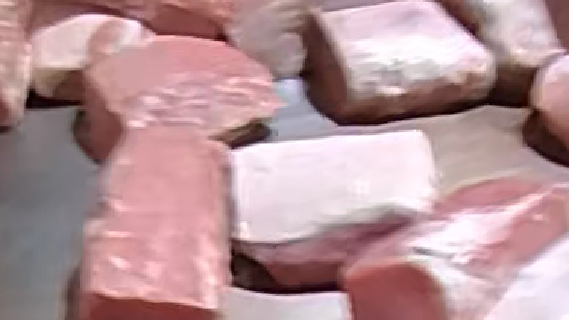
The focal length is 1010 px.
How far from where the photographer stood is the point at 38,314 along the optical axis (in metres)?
0.758

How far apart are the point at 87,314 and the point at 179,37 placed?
330 mm

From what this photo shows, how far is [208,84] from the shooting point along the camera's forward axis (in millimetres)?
873

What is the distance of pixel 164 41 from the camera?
0.923 meters

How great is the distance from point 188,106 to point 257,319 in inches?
8.57

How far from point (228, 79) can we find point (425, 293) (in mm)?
320

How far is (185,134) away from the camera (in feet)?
2.721

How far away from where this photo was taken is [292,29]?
0.957m

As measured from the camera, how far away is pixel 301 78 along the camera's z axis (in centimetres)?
96.2

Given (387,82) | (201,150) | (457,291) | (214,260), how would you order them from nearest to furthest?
(457,291) → (214,260) → (201,150) → (387,82)

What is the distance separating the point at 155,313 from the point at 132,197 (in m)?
0.102

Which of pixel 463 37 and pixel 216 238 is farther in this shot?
pixel 463 37

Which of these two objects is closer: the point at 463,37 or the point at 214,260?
the point at 214,260

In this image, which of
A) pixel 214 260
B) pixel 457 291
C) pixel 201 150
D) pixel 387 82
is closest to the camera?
pixel 457 291

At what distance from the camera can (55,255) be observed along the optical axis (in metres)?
0.784

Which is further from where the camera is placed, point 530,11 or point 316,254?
point 530,11

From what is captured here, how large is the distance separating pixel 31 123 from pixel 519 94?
0.440 meters

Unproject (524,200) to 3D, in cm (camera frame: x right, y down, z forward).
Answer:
(16.8, 2.8, 70.2)

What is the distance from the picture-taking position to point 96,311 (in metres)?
0.687

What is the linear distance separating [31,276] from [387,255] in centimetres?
28.9

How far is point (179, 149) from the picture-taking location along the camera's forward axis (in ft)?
2.644

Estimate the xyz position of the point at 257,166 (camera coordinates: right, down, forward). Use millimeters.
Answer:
(-21, 5, 785)

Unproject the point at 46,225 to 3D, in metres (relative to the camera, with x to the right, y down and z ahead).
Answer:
(-0.185, 0.051, 0.802)
